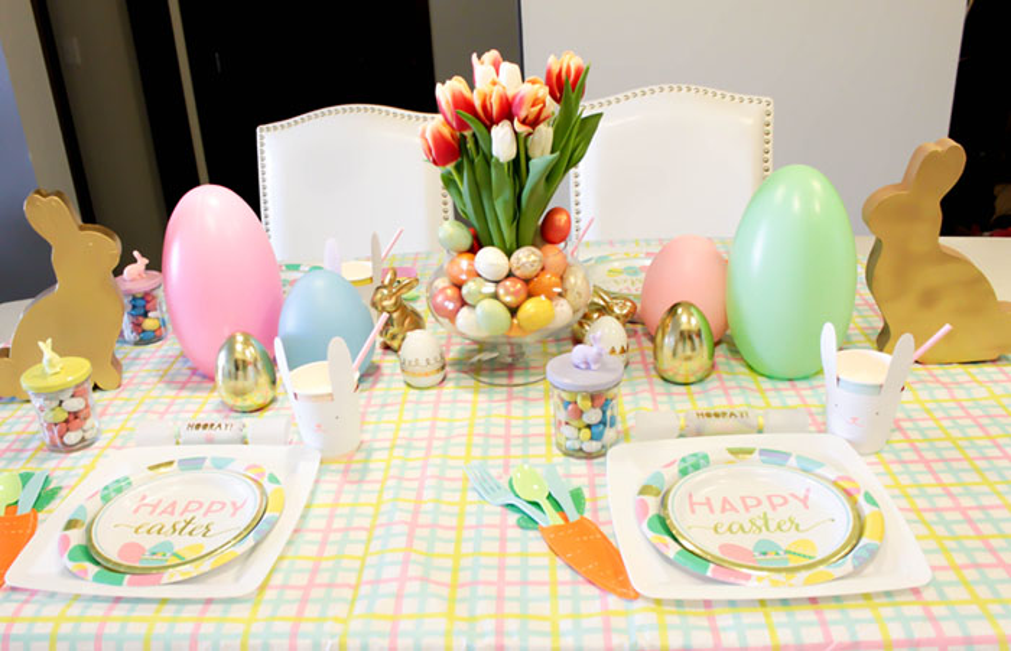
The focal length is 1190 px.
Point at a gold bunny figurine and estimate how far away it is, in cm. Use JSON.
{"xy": [930, 266], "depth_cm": 139.2}
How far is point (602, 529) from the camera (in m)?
1.138
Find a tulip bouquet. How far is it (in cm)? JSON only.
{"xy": [509, 143], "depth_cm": 128.7}
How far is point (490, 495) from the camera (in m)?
1.194
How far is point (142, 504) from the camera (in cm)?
119.4
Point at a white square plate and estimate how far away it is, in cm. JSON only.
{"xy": [693, 586], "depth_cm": 105.8}
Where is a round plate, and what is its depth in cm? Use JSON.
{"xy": [760, 520], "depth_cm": 113.3}
